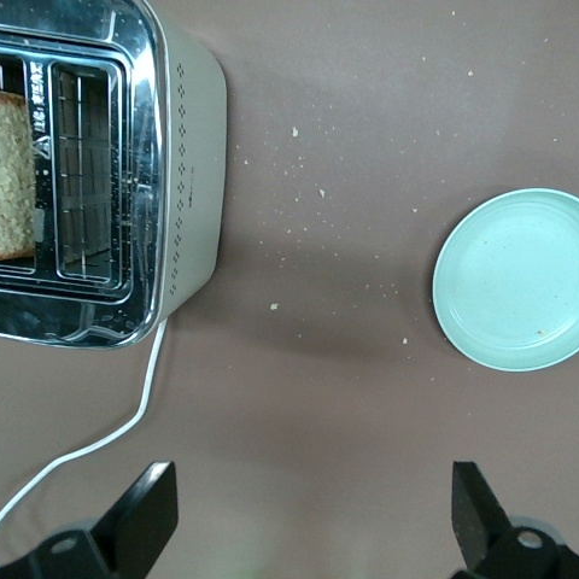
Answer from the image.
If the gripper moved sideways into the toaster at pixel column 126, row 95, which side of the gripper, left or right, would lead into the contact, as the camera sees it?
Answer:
Left.
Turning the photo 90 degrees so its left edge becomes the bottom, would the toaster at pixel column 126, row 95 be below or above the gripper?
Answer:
Below.
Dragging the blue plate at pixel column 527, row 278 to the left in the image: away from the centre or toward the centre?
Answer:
Toward the centre.
